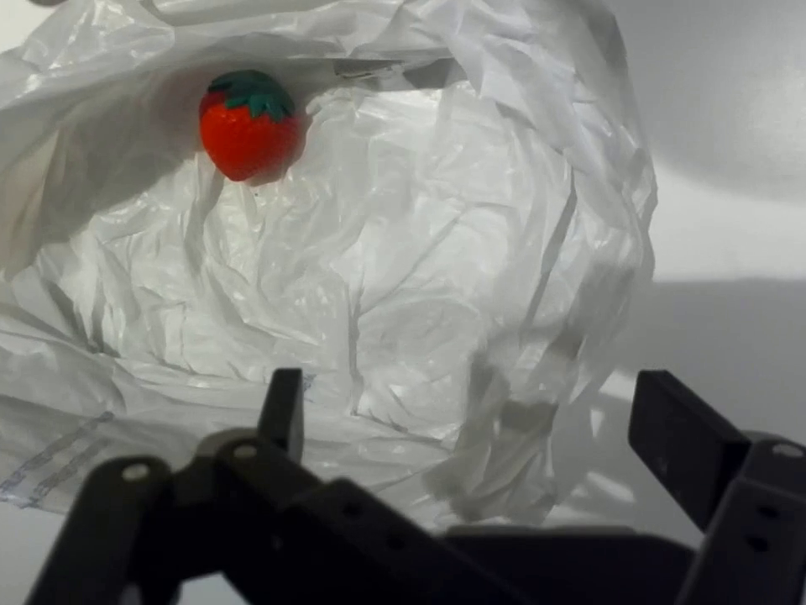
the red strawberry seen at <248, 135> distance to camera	10.6 inches
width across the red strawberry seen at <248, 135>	1.7 inches
